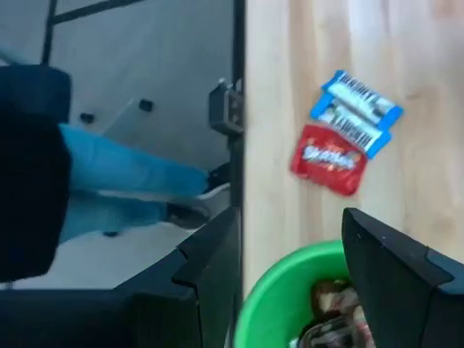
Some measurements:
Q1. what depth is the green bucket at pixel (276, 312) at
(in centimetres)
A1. 27.0 centimetres.

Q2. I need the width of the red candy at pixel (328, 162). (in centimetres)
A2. 8.3 centimetres.

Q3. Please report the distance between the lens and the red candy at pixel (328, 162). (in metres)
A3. 0.361 metres.

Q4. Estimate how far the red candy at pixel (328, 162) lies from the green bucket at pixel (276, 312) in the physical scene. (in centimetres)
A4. 17.1 centimetres.

